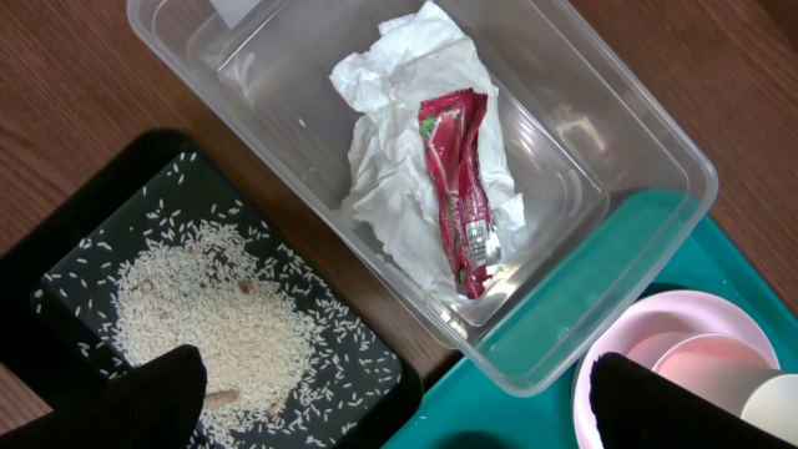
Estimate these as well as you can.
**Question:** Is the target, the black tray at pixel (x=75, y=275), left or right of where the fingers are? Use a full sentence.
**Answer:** The side of the gripper that the black tray at pixel (x=75, y=275) is on is the left.

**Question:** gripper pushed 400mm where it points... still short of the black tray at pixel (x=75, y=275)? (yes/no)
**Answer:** no

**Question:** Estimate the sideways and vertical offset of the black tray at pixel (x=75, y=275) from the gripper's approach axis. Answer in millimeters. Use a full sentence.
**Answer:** To line the gripper up with the black tray at pixel (x=75, y=275) in its own frame, it should move 242mm left and 92mm down.

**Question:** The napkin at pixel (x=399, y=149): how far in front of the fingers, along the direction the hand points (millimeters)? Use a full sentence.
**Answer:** In the gripper's forward direction, the gap from the tips to the napkin at pixel (x=399, y=149) measures 197mm.

